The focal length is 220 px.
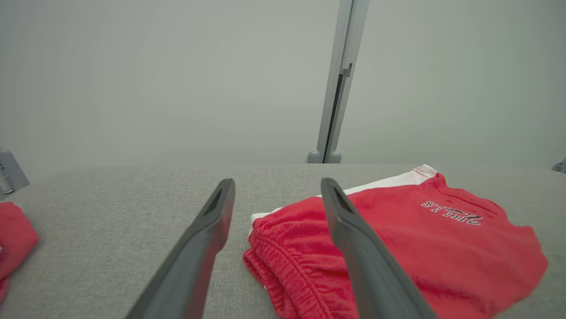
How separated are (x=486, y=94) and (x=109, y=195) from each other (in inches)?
38.53

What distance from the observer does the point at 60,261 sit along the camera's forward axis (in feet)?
0.609

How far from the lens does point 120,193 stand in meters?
0.278

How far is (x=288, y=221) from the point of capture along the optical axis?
0.178 m

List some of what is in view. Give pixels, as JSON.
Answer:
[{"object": "jersey", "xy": [13, 239]}]

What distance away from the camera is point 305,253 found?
15.9 centimetres

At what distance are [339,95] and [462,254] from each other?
22.00 inches

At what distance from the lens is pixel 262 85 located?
59.6 cm

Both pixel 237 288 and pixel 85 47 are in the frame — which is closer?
pixel 237 288

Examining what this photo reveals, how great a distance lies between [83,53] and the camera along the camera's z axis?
1.676 feet

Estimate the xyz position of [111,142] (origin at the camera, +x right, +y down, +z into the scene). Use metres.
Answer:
(-0.514, -0.079, 0.635)

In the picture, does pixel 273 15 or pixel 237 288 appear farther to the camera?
pixel 273 15

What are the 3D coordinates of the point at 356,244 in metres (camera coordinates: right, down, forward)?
(0.024, 0.025, 0.071)

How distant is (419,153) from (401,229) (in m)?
0.702

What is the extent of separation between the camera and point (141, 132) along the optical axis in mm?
630

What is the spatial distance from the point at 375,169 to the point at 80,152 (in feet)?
2.704

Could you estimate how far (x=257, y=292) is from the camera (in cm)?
17.1

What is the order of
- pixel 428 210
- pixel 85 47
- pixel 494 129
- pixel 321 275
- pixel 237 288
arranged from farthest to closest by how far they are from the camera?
1. pixel 494 129
2. pixel 85 47
3. pixel 428 210
4. pixel 237 288
5. pixel 321 275
